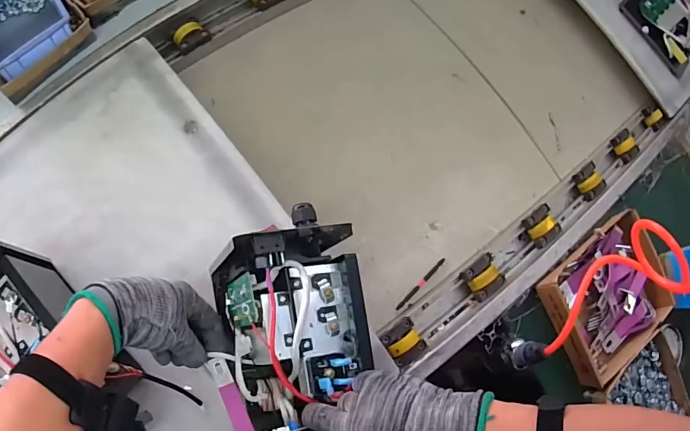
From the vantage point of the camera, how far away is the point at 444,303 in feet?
2.10

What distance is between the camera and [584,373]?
57.5 centimetres

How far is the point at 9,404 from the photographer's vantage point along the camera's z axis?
23.1 cm

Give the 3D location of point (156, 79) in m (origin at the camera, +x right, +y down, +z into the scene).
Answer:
(-0.253, -0.201, 0.602)

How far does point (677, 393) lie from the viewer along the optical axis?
1.919ft

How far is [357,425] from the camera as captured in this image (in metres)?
0.34

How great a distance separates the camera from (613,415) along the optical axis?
25.5 cm

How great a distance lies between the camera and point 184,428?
49.9cm

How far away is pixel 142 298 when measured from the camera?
0.36 meters

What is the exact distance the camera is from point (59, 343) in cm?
29.2

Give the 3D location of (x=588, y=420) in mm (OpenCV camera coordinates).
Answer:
(175, 128, 268)

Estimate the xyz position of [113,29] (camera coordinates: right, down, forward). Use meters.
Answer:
(-0.332, -0.301, 0.612)
